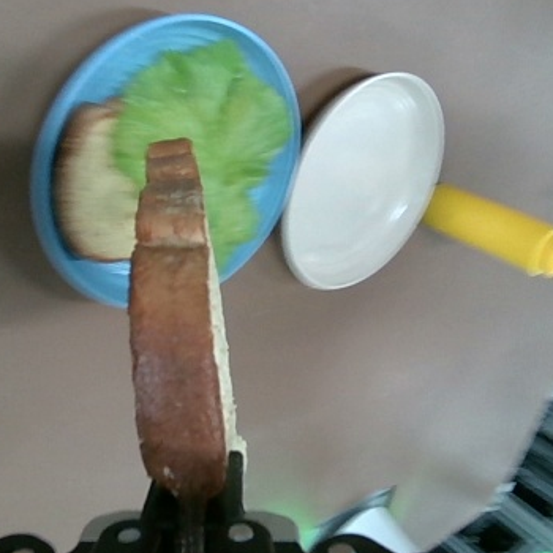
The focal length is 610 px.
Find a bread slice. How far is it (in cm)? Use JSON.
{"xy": [97, 199], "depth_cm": 38.0}
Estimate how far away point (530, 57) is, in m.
0.655
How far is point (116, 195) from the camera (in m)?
0.387
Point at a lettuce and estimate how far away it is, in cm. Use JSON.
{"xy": [198, 94], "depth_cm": 39.3}
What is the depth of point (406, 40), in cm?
52.4
